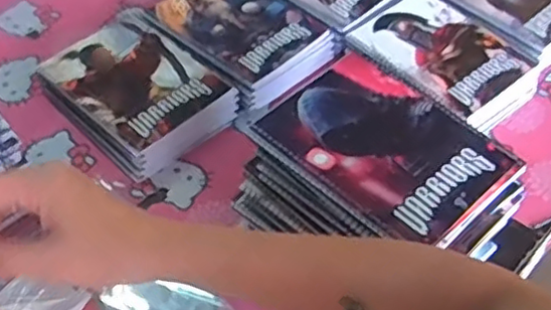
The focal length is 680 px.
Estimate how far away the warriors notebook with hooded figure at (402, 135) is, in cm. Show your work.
Endpoints: (301, 87), (454, 238)
Real size ≈ 19.7 cm
Size in the image = √((454 - 301)² + (238 - 87)²) = 215 px
Distance from the camera = focal length × real size / size in the image = 680 × 19.7 / 215 = 62.3 cm
